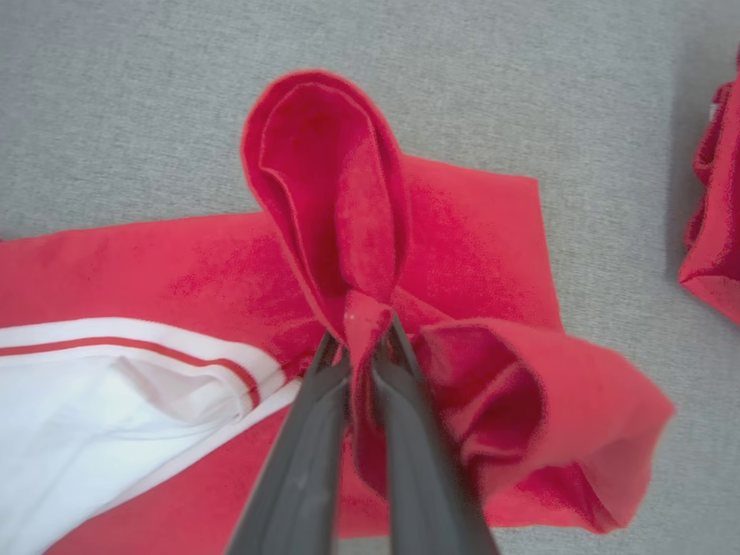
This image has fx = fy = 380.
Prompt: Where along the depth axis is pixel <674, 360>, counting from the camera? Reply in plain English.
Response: Looking through the camera, pixel <674, 360> is about 18.5 centimeters away.

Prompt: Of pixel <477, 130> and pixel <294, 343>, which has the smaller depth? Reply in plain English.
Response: Of pixel <477, 130> and pixel <294, 343>, nearest the camera position is pixel <294, 343>.

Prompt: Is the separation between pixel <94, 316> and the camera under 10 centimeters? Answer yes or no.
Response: no

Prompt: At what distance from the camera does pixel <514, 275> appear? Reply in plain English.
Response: From where the picture was taken, pixel <514, 275> is about 17.6 centimeters away.

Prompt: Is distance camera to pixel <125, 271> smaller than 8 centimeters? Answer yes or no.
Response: no

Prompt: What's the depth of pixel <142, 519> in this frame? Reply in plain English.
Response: In this image, the depth of pixel <142, 519> is roughly 15.3 centimeters.

